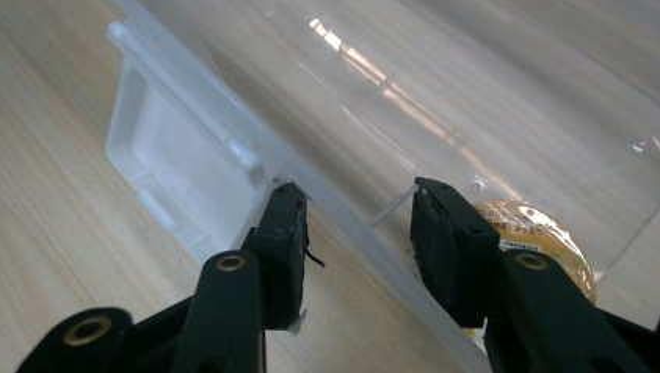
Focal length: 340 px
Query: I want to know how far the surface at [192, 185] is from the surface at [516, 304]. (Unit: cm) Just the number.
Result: 16.6
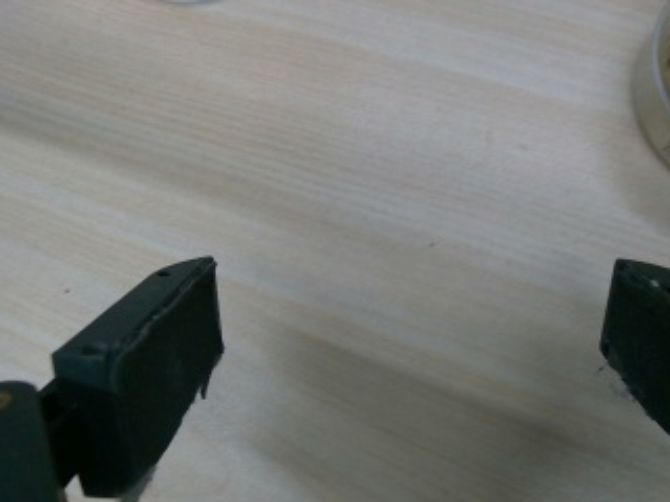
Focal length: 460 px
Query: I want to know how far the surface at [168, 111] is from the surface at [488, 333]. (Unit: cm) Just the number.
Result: 11.9
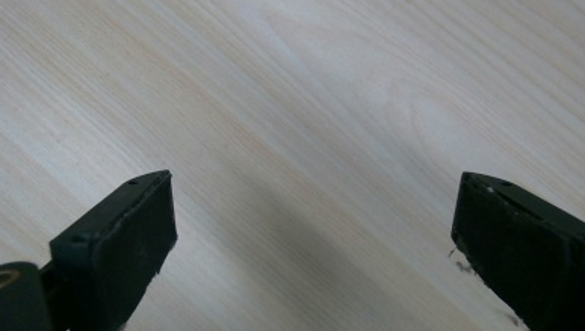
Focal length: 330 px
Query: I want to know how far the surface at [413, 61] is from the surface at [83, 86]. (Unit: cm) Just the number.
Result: 17.0
